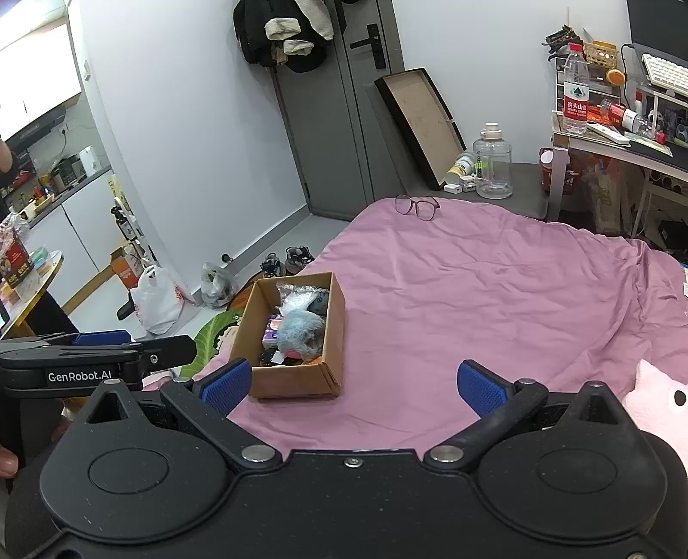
Measure the straight-line distance from the point at 614,316 to the point at 370,345. Answer in centimetres. Number only.

46.4

Need depth of the point at 203,248 from the camera. Answer in centimetres. Number only.

150.9

Roughly how far is the point at 550,234 from the point at 203,248 in the actual scene? Answer in centimetres. Number only.

150.0

Compared with the point at 488,90, is the point at 370,345 closer to the camera? (yes/no)

Yes.

